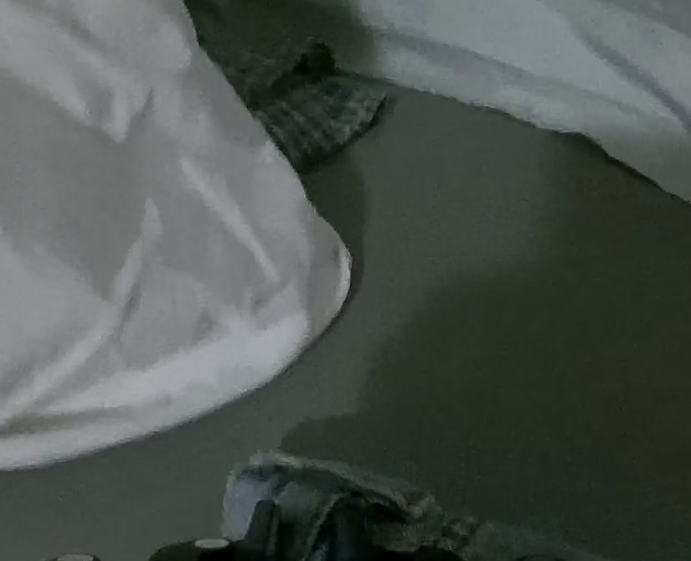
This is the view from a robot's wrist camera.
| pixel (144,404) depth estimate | 19.6 centimeters |
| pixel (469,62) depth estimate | 31.9 centimeters |
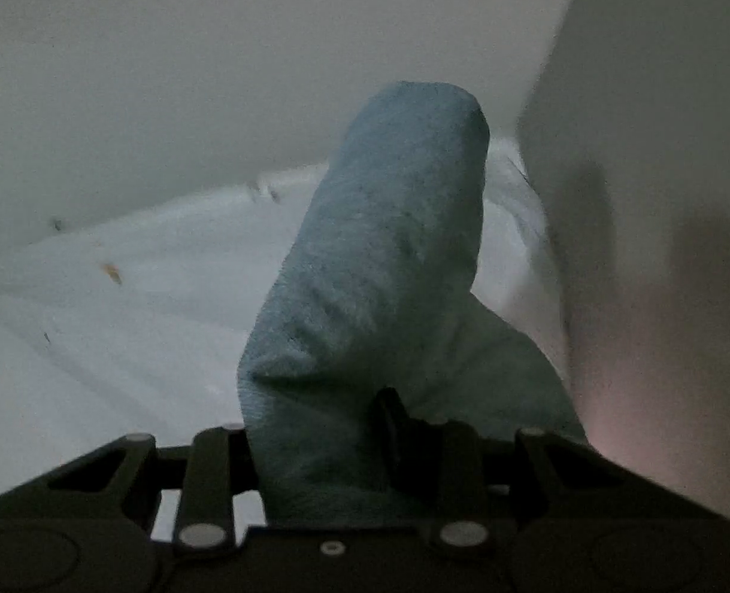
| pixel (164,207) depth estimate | 78.1 centimeters |
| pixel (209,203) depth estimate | 78.3 centimeters |
